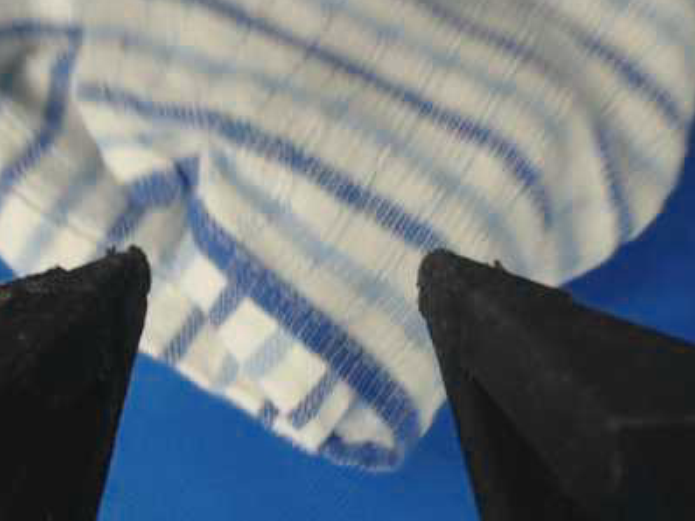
- the towel @ (398, 91) / the point at (431, 511) distance (centimeters): 10
- the point at (484, 429) depth (from camera) (centimeters): 14
- distance camera to the towel @ (398, 91) (centimeters): 27
- distance the point at (519, 189) to the point at (139, 362) (centimeters): 10
- the point at (431, 511) range from camera (centimeters): 27
